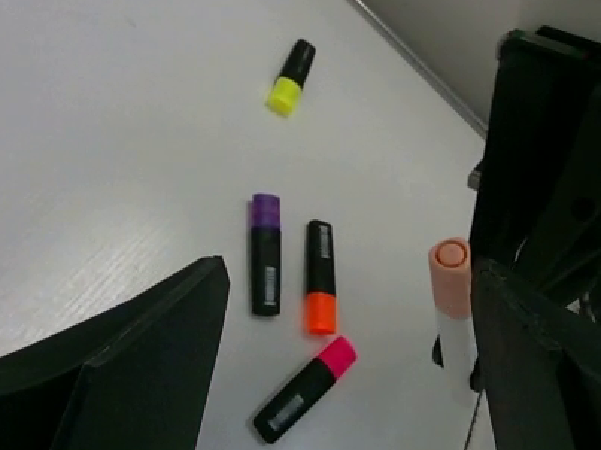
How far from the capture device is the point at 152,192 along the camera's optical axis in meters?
0.48

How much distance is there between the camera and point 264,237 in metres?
0.50

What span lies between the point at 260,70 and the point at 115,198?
0.21 meters

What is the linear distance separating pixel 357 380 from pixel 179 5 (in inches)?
15.34

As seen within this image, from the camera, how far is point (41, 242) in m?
0.42

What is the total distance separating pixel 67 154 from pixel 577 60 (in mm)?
376

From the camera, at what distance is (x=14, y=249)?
0.41 m

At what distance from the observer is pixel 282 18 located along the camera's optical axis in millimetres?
645

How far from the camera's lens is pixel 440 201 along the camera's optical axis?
2.176ft

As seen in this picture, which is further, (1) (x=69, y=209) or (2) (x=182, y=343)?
(1) (x=69, y=209)

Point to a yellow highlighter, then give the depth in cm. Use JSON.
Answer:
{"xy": [290, 81], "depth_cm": 58.9}

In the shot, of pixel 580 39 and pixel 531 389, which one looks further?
pixel 580 39

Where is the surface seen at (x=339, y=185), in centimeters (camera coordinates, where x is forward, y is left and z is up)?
(58.8, -4.0, 4.0)

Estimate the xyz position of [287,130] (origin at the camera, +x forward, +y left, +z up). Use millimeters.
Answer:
(581, 12, 94)

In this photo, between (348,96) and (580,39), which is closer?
(580,39)

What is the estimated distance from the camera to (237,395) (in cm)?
44.9

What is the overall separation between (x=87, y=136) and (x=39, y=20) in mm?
107

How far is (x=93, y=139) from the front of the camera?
47.0cm
